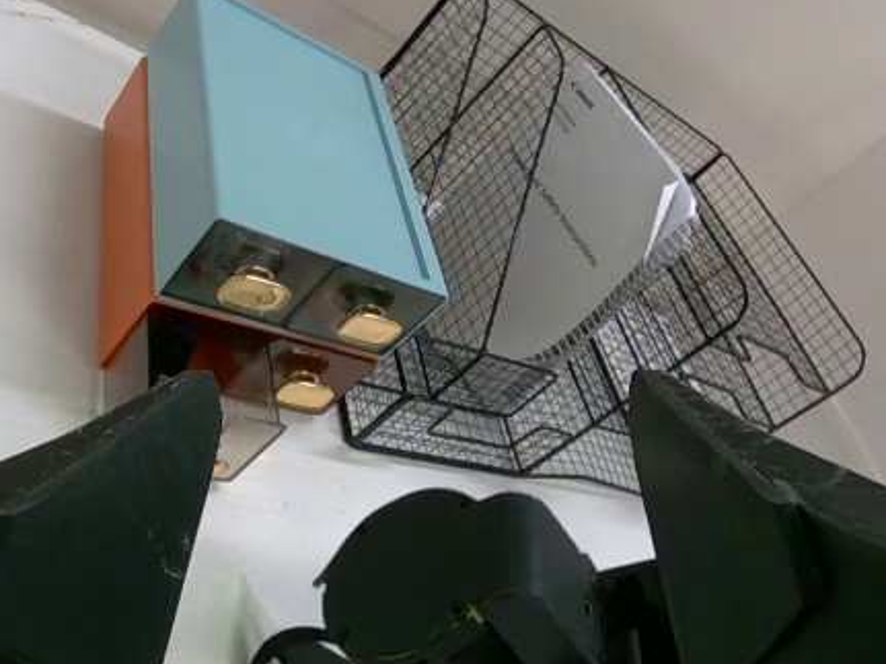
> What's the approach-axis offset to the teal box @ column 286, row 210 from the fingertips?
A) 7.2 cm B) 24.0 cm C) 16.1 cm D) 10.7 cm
B) 24.0 cm
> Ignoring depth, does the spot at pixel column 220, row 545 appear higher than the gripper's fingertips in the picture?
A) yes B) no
B) no
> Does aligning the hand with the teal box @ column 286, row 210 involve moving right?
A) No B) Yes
A) No
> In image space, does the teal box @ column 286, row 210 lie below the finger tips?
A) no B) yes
A) no
